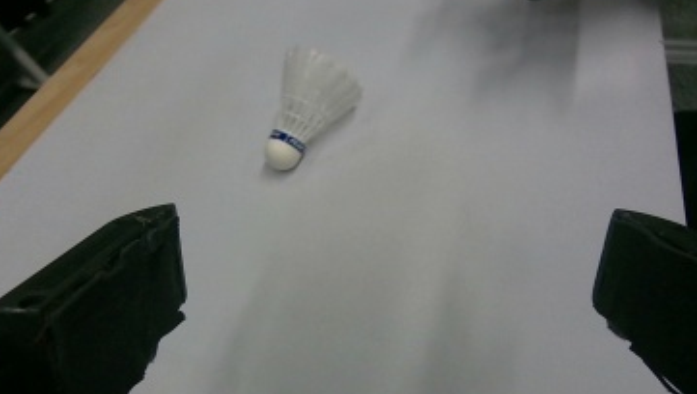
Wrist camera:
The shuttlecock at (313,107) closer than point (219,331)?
No

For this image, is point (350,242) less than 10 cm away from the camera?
No

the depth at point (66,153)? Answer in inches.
About 14.3 in

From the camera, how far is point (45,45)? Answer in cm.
About 205.2 cm

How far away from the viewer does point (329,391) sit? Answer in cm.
About 21.0 cm

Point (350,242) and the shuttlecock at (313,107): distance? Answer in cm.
About 9.8 cm

